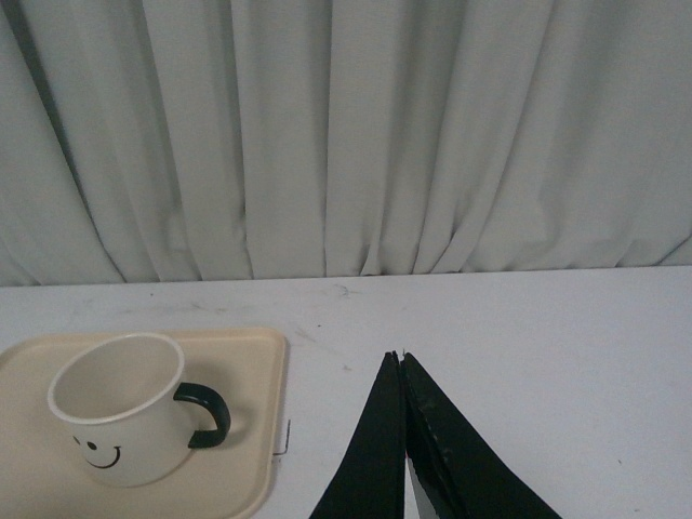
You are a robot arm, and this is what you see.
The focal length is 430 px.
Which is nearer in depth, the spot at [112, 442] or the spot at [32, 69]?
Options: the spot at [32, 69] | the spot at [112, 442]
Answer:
the spot at [112, 442]
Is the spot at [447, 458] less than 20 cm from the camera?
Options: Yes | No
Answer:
Yes
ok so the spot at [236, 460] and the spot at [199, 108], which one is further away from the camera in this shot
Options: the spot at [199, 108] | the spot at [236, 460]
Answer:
the spot at [199, 108]
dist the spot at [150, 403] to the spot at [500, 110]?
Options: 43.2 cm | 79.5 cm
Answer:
43.2 cm
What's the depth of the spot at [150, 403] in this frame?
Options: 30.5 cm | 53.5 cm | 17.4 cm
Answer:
30.5 cm
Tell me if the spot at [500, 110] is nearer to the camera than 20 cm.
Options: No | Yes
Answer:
No
